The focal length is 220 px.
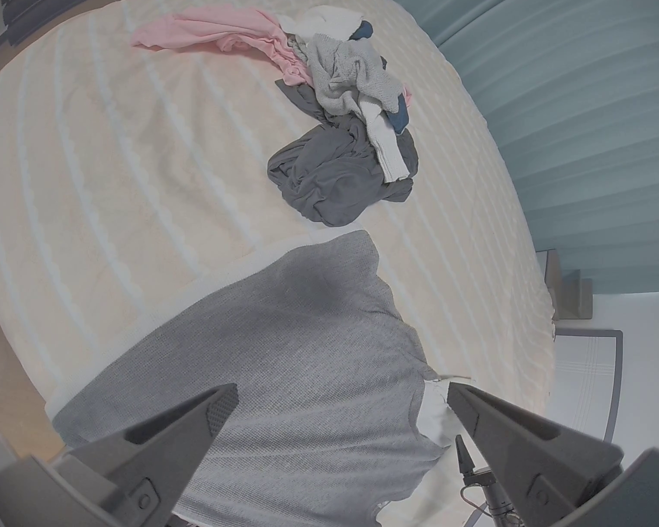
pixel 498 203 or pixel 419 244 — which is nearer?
pixel 419 244

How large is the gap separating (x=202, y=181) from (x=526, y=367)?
3.462 ft

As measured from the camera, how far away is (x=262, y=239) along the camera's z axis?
28.4 centimetres

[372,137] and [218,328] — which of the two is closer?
[218,328]

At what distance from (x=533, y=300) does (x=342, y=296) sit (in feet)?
3.276

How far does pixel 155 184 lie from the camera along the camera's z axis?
229 millimetres

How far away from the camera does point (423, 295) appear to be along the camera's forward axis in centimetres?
40.9

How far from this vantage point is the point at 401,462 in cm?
31.9

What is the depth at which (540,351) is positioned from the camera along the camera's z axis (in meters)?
0.627

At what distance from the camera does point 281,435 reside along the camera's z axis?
24.6 cm

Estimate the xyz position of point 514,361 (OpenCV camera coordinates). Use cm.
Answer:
(62.1, 32.3, 56.9)

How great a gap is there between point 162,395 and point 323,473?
26.0 cm

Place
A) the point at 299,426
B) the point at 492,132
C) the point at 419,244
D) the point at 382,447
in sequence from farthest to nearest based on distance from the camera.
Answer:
the point at 492,132
the point at 419,244
the point at 382,447
the point at 299,426

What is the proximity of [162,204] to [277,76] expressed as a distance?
11.59 inches

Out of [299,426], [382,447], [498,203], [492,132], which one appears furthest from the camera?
[492,132]

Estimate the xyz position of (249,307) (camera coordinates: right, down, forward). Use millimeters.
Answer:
(-95, 51, 253)

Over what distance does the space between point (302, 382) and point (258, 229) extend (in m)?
0.207

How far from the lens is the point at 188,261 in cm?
24.0

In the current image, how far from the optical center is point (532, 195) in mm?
939

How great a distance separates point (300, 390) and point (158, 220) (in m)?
0.275

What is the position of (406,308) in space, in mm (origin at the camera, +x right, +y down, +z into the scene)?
(137, 80, 382)

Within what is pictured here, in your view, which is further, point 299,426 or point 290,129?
point 290,129

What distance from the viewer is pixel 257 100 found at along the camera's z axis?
1.005ft
